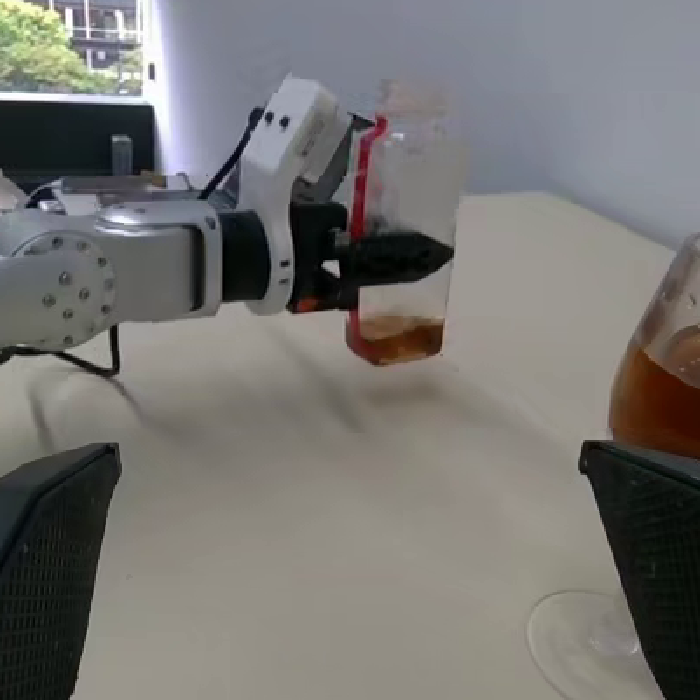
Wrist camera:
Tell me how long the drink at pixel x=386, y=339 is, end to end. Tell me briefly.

It measures roughly 6.1 cm.

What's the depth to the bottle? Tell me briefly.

It's 36.4 cm away.

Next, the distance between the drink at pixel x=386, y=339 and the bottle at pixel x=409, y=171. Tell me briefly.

Somewhere around 9.9 cm.

